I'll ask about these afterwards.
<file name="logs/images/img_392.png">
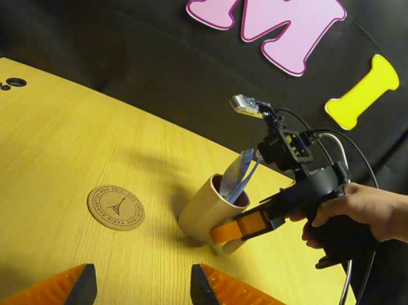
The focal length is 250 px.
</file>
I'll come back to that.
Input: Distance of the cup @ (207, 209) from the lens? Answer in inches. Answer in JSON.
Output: {"value_in": 13.8}
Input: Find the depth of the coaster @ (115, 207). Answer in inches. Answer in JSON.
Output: {"value_in": 13.3}
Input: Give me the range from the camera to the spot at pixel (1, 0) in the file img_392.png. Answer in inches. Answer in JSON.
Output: {"value_in": 14.1}
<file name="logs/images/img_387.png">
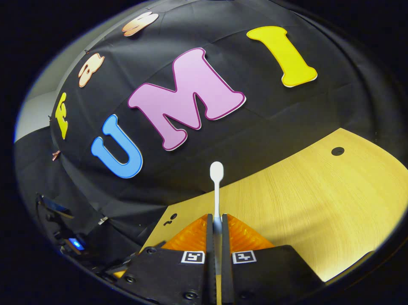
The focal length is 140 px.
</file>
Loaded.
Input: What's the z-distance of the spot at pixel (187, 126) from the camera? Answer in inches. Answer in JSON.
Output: {"value_in": 18.4}
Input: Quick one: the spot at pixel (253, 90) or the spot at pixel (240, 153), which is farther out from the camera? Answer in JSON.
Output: {"value": "spot at pixel (240, 153)"}
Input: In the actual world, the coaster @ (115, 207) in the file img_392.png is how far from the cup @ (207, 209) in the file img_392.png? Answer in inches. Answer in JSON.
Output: {"value_in": 5.3}
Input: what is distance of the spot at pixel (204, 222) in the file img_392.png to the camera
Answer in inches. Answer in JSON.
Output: {"value_in": 14.1}
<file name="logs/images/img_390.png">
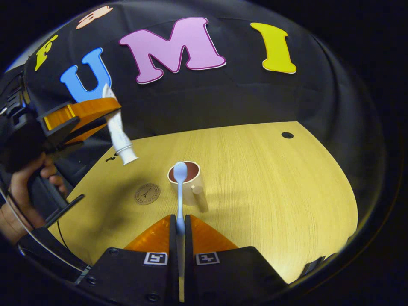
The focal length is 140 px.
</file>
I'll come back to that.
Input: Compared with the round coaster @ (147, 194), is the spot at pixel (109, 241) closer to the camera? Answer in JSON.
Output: {"value": true}
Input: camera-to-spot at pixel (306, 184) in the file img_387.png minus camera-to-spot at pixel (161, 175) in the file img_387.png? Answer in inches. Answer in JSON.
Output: {"value_in": -11.3}
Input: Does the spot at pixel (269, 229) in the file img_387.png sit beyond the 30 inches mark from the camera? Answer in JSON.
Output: {"value": false}
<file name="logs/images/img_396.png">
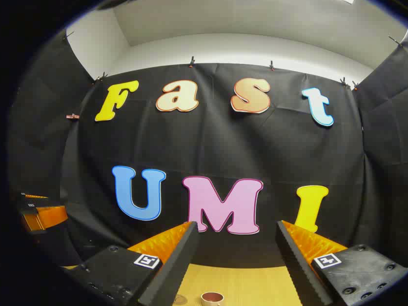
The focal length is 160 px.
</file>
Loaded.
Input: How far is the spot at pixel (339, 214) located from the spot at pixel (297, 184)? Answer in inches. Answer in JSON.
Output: {"value_in": 13.3}
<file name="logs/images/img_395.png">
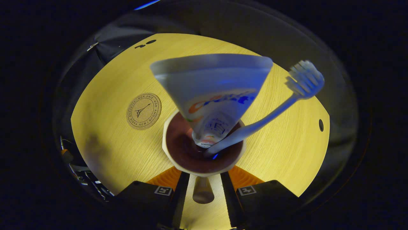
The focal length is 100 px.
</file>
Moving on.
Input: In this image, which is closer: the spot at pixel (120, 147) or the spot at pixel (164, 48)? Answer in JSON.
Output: {"value": "spot at pixel (120, 147)"}
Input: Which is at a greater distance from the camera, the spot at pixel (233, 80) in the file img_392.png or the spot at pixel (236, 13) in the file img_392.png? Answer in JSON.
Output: {"value": "spot at pixel (233, 80) in the file img_392.png"}
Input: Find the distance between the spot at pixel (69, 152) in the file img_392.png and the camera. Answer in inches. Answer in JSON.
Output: {"value_in": 14.8}
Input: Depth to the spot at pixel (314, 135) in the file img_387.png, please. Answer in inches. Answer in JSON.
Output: {"value_in": 16.7}
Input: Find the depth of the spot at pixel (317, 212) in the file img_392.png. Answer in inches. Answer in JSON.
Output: {"value_in": 10.6}
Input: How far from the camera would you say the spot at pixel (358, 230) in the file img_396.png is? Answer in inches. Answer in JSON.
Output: {"value_in": 17.5}
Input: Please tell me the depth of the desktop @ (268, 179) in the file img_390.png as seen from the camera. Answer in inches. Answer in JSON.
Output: {"value_in": 13.7}
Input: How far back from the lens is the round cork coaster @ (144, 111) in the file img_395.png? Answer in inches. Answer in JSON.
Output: {"value_in": 7.7}
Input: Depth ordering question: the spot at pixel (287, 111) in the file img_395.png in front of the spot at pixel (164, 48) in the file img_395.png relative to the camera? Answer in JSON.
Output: {"value": true}
